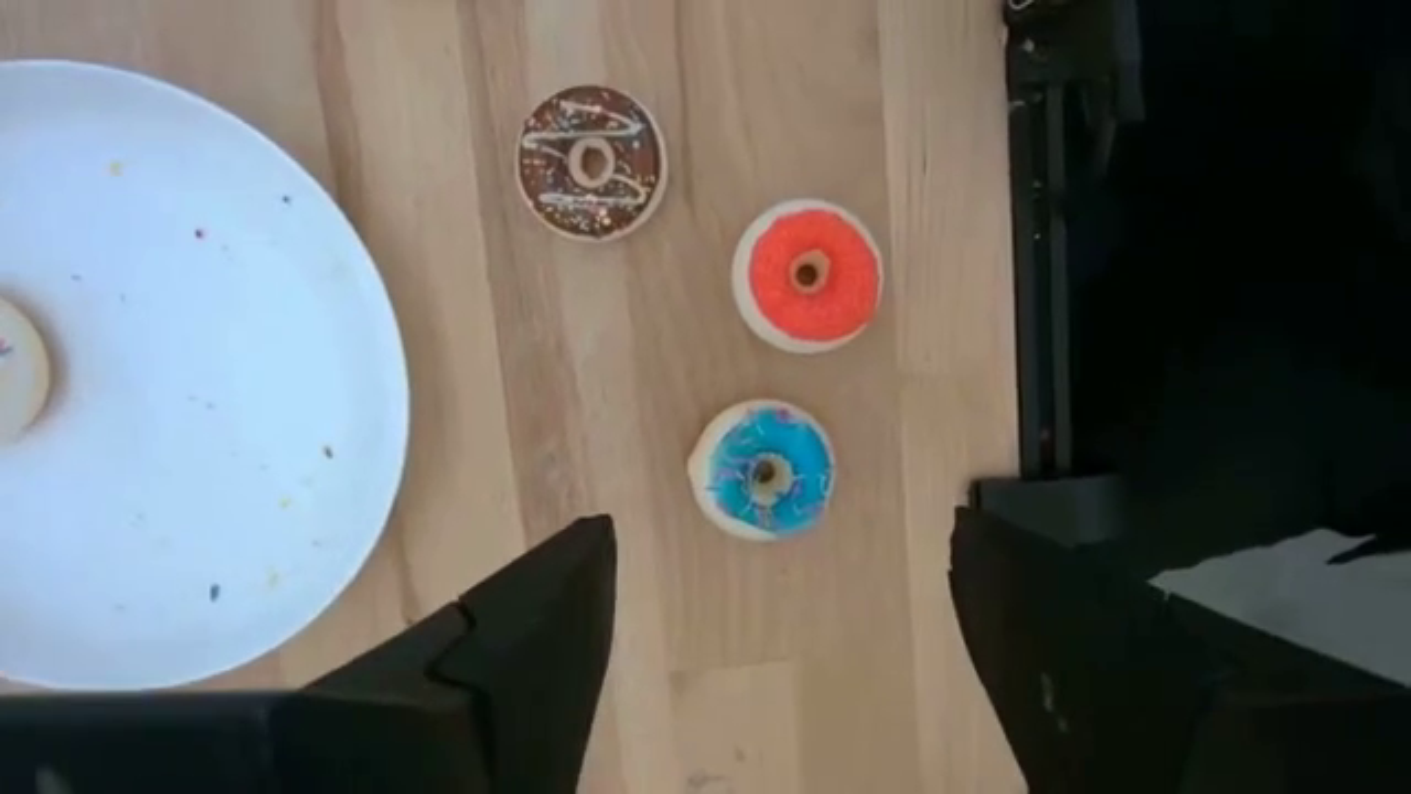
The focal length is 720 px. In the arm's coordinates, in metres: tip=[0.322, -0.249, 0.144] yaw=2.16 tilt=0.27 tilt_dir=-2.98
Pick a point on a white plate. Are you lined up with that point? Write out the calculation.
White plate: at (199, 331)
Where the gripper would land: (694, 416)
Offset right in the picture ≈ -0.165 m
Offset up in the picture ≈ 0.032 m
Picture right, in the arm's axes = (cos(yaw), sin(yaw)) = (cos(2.16), sin(2.16)) = (-0.556, 0.831)
Picture up, in the arm's axes = (-sin(yaw), cos(yaw)) = (-0.831, -0.556)
Move = offset right * picture right + offset up * picture up = -0.165 * (-0.556, 0.831) + 0.032 * (-0.831, -0.556) = (0.065, -0.155) m
New position = tip + move = (0.322, -0.249) + (0.065, -0.155) = (0.387, -0.404) m
Length of the move = sqrt(0.065^2 + (-0.155)^2) = 0.168 m
Lined up (within 0.02 m)? 0.168 >= 0.02, so no
